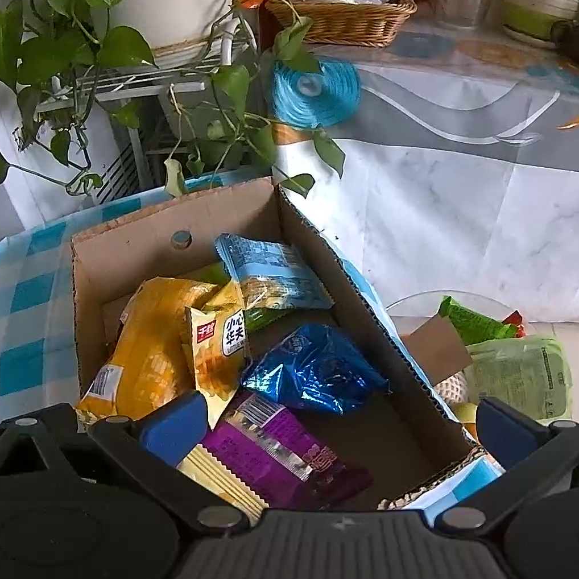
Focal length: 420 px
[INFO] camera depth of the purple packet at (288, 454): 8.5 in
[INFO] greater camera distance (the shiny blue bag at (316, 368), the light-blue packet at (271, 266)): The light-blue packet
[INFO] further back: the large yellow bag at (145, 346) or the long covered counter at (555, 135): The long covered counter
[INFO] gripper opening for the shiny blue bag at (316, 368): 2.0 in
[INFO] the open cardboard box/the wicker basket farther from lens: The wicker basket
